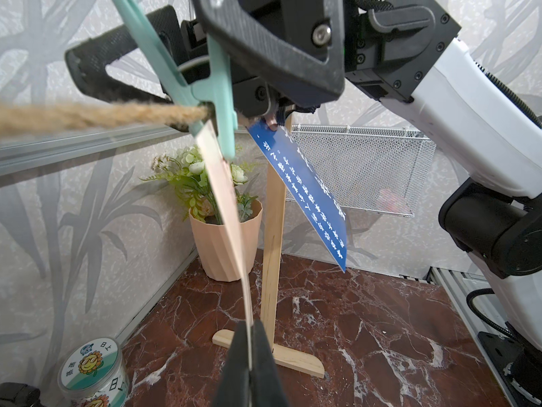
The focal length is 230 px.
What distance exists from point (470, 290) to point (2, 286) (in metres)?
0.987

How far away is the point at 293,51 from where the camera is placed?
0.260 ft

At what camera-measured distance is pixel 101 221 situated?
1.374ft

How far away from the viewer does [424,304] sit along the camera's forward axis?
61.1 cm

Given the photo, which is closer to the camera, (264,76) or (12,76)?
(264,76)

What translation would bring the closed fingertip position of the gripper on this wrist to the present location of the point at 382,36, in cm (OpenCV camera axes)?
(9.0, -16.4, 8.0)

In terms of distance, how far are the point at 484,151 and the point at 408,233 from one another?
1.801 feet

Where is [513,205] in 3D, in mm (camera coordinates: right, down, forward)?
(268, 1, 282)

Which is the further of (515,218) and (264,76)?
(515,218)

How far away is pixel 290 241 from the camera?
830mm

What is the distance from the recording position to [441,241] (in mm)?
713

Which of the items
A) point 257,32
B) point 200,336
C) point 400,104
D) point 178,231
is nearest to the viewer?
point 257,32

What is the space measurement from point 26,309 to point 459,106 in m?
0.589

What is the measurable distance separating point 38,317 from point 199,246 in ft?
1.047

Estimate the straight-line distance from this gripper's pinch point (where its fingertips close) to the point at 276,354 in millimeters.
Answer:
424

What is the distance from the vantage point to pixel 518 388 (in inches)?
17.28

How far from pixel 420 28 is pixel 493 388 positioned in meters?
0.586

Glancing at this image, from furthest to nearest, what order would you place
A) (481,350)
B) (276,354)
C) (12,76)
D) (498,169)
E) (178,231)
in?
(178,231) > (481,350) > (276,354) > (12,76) > (498,169)

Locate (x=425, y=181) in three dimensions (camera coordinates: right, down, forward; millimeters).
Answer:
(415, -57, 661)

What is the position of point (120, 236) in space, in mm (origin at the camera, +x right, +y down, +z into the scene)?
(-330, 67, 469)

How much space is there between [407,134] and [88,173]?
0.704 meters

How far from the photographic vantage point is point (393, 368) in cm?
46.3

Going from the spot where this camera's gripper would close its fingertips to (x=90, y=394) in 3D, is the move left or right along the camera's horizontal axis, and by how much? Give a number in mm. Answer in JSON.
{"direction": "left", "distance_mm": 256}

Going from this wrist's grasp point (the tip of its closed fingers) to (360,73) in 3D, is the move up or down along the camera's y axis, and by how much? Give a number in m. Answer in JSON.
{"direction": "up", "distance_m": 0.147}

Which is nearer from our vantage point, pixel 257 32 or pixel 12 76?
pixel 257 32

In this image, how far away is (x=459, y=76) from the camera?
0.202 metres

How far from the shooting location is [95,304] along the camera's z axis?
0.427 metres
